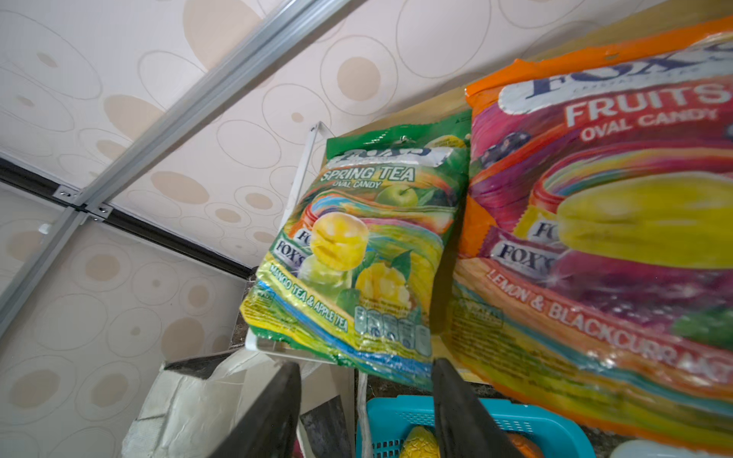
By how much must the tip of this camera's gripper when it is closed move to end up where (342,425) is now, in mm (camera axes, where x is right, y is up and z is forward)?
(-32, -208, 261)

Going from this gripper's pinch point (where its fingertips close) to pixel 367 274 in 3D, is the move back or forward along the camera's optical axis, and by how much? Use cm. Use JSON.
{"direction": "forward", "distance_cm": 3.5}

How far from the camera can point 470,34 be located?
294 mm

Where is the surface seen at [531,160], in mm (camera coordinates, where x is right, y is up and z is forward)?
(76, 28, 117)

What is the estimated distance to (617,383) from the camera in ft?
0.262

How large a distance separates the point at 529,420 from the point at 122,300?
81.9 centimetres

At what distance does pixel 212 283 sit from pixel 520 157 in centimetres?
88.6

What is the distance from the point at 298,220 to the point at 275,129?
0.989ft

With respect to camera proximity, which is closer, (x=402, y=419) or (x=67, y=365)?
(x=402, y=419)

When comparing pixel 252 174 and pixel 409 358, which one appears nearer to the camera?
pixel 409 358

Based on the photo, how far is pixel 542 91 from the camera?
0.126 meters

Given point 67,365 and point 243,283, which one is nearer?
point 67,365

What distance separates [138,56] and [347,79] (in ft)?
0.869

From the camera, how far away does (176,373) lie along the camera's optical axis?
33.0cm

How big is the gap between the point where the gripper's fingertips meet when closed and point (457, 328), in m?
0.051

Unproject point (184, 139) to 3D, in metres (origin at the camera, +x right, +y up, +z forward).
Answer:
(-0.312, 0.139, 0.438)

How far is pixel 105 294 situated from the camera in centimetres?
57.8

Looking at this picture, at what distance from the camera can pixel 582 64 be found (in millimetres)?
131

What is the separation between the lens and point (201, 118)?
0.356 meters

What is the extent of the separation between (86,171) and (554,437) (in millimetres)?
857

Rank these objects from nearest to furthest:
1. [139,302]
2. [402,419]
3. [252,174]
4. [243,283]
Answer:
[402,419] → [252,174] → [139,302] → [243,283]

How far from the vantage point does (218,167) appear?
492 millimetres

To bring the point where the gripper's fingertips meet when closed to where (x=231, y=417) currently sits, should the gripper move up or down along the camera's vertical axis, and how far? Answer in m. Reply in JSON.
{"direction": "down", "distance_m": 0.238}

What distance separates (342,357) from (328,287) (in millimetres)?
33

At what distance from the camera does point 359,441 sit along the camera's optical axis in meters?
0.349

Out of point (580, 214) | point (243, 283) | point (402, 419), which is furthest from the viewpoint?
point (243, 283)

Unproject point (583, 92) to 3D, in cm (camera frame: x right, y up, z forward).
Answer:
(9.7, 5.6, 11.4)
